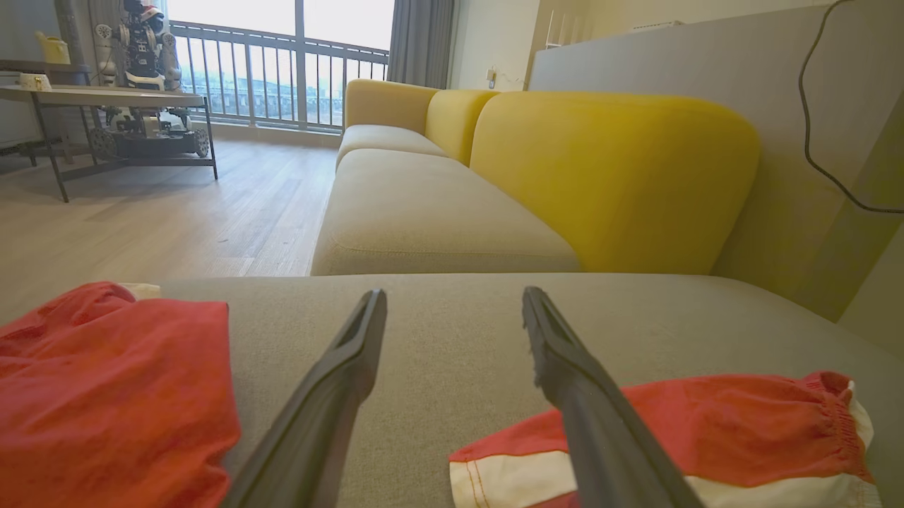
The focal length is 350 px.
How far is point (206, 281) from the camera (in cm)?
41.3
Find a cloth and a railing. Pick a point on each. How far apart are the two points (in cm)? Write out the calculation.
Cloth: at (764, 436), depth ~ 23.0 cm
Railing: at (240, 62), depth ~ 280.0 cm
Difference across the image ~ 253.8 cm
Depth difference = 280.0 - 23.0 = 257.0 cm
Straight-line distance = sqrt(difference across the image**2 + depth difference**2) = sqrt(253.8**2 + 257.0**2) = 361.2 cm
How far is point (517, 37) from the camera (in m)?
1.79
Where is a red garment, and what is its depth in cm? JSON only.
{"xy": [121, 418], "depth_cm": 18.2}
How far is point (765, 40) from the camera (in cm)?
69.0
